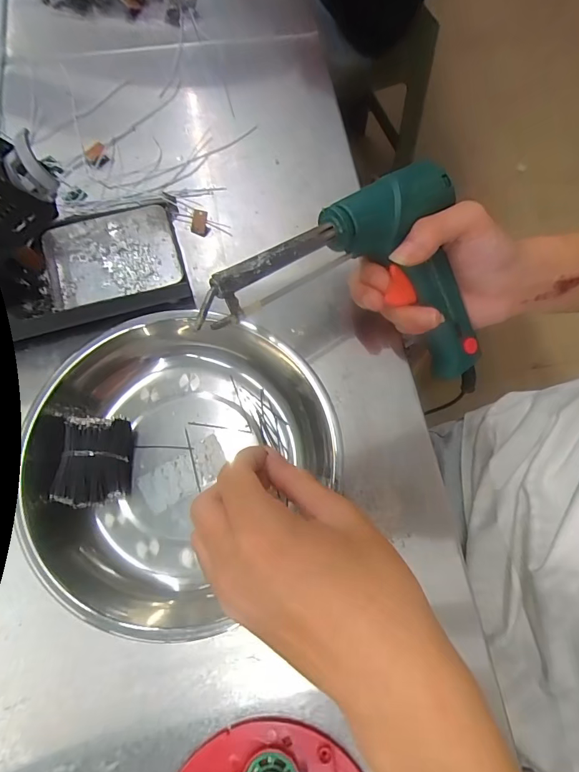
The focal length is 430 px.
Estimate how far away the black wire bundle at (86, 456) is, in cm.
27.3
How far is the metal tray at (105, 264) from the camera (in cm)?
32.3
